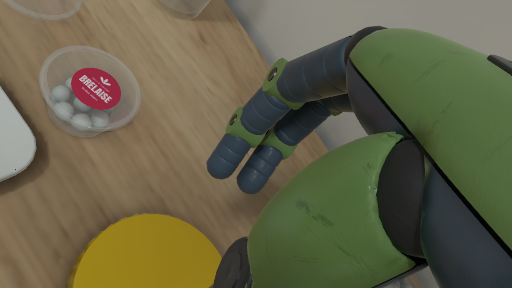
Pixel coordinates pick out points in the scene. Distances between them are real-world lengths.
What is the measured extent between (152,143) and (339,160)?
0.25m

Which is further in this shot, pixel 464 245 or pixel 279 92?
pixel 279 92

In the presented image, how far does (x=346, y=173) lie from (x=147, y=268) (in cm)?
20.1

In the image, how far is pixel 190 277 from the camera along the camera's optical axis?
0.886 feet

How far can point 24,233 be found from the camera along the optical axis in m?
0.24

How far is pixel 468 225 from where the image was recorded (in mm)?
63

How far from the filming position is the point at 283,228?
0.310ft

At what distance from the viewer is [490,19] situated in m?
0.32

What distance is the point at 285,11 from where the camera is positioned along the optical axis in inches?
16.76

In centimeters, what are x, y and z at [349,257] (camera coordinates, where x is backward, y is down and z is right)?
(-8.5, 2.1, 1.8)

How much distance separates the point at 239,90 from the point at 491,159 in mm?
339

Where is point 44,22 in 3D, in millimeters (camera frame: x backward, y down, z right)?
(-314, -85, -148)

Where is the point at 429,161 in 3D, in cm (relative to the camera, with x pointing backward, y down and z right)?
(-7.5, 0.3, 2.9)

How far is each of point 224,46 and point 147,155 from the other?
0.15 meters

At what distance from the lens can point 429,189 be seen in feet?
0.24

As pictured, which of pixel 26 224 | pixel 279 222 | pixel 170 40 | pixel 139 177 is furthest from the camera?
pixel 170 40

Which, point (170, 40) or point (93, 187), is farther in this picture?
point (170, 40)

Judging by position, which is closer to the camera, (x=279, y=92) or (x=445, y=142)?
(x=445, y=142)

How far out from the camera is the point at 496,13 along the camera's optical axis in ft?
1.05

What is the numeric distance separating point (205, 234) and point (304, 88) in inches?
7.06

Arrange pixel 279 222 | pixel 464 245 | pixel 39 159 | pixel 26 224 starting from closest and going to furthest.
1. pixel 464 245
2. pixel 279 222
3. pixel 26 224
4. pixel 39 159

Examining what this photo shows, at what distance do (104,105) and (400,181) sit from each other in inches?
9.09

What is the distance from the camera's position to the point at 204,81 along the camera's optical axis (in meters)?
0.38
